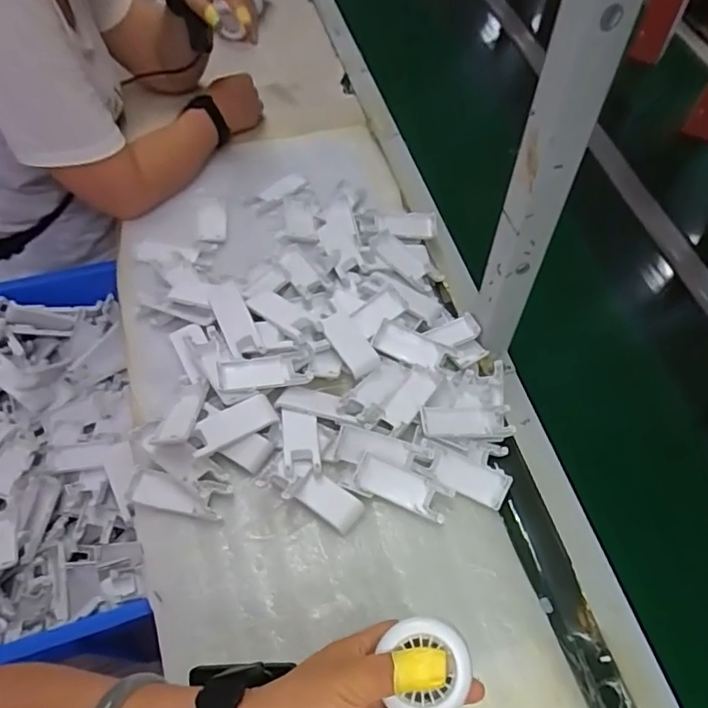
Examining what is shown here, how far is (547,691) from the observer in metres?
0.452

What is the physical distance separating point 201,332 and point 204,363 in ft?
0.165

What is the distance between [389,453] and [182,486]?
0.217 m

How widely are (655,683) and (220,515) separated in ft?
1.515

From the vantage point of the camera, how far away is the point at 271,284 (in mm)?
726

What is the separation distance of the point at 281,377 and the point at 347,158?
41.0 cm

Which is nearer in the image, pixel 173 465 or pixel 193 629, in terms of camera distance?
pixel 193 629

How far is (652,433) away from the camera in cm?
76.7

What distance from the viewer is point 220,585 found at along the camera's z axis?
1.694 feet

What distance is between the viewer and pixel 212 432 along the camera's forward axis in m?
0.599

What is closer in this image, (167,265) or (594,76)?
(594,76)

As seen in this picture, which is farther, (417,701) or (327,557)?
(327,557)

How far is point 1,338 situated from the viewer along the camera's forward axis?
2.639 ft

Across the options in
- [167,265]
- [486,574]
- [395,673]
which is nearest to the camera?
[395,673]

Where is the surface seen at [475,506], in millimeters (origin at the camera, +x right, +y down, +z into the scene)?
(129, 163, 566)

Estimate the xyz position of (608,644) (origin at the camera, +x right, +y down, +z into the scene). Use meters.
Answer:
(0.248, 0.283, 0.490)

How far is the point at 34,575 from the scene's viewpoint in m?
0.637

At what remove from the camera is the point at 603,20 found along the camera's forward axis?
1.397ft

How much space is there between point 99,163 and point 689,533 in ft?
3.026

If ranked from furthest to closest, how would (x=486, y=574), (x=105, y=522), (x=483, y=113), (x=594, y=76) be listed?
(x=483, y=113) > (x=105, y=522) > (x=486, y=574) > (x=594, y=76)

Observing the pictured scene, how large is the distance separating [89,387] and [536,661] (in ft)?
2.253

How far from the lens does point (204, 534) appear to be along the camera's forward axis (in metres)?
0.550

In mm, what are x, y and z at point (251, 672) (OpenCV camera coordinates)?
(-65, 199, 322)
